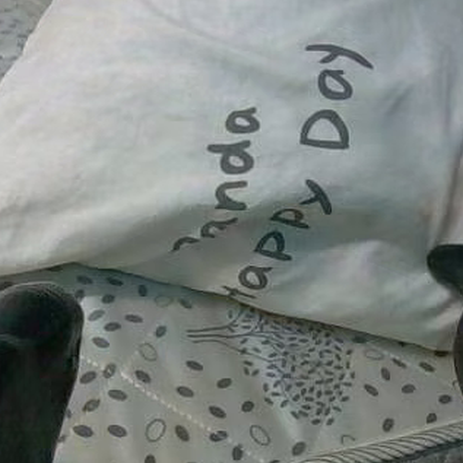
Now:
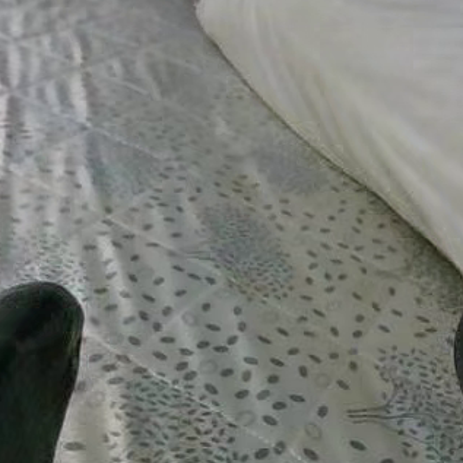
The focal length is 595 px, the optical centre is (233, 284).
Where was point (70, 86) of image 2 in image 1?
out of view
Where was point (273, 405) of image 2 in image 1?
[106, 326]
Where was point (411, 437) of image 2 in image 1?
[253, 355]
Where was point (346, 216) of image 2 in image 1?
hidden
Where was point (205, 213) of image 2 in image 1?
hidden
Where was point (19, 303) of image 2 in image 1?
on the gripper
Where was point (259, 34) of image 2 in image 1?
out of view
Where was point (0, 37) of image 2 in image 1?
out of view
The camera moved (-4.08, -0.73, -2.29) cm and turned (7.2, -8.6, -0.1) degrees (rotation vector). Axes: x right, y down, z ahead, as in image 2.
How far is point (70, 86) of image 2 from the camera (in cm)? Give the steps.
Same point in image 1: out of view, so can't triangulate
Depth ≈ 59.0 cm
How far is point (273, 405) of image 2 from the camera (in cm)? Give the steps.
Same point in image 1: (106, 326)
Lens distortion: small
Corrected for the turn = (106, 326) rotated by (-7.2, 8.6, 0.1) degrees = (196, 401)
Disparity in x = 196 - 273 = -77 px
Pixels from centre = 196 - 233 = -37 px
Depth = (focal length * move right - pixels from centre * move ahead) / disparity = (595 * (-4.08) - (-37) * (-2.29)) / (-77) = (-2427.6 - 84.73) / (-77) = -2512.33 / (-77) = 32.6 cm
